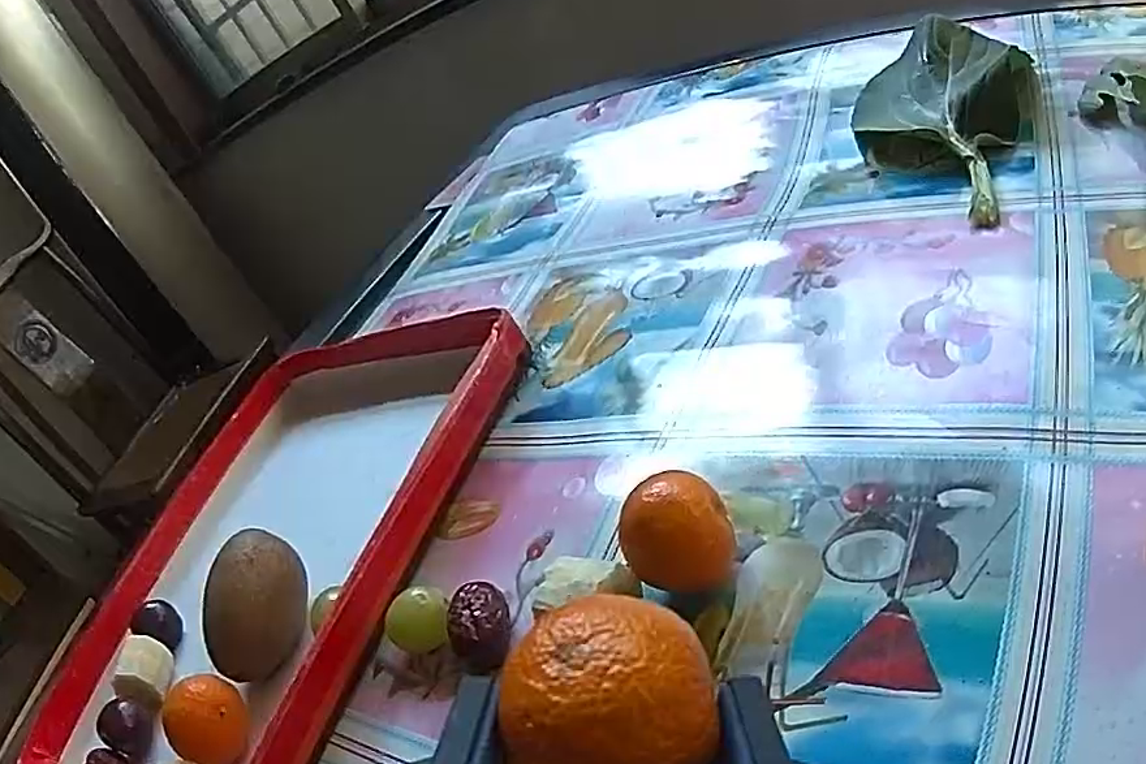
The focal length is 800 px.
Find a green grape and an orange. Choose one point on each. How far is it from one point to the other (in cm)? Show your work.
Green grape: pixel (416, 622), depth ≈ 26.7 cm
Orange: pixel (603, 693), depth ≈ 9.7 cm
Difference in the image plane ≈ 6.7 cm
Depth difference = 26.7 − 9.7 = 17.0 cm
Total distance = √(difference in the image plane² + depth difference²) = √(6.7² + 17.0²) = 18.3 cm
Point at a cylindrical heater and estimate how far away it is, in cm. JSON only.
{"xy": [76, 122], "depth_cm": 139.6}
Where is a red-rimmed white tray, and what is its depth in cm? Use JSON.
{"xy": [350, 447], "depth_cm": 39.8}
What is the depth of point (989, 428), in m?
0.228
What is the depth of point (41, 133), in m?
1.336
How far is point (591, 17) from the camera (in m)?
1.165
